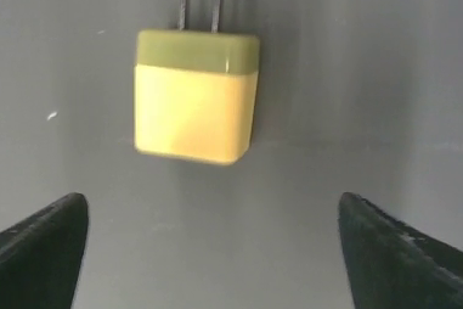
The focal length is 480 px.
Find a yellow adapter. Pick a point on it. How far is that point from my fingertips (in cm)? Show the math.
Where the fingertips would meet: pixel (212, 203), depth ≈ 14.9 cm
Yellow adapter: pixel (196, 77), depth ≈ 16.1 cm
Ahead = object depth − fingertip depth = 16.1 − 14.9 = 1.2 cm
Right of the fingertips ≈ -0.6 cm
Down from the fingertips ≈ -4.1 cm
Total distance = √(ahead² + right² + down²) = √(1.2² + (-0.6)² + (-4.1)²) = 4.3 cm
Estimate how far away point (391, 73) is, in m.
0.169
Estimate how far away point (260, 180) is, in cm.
19.1
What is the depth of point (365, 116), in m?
0.174
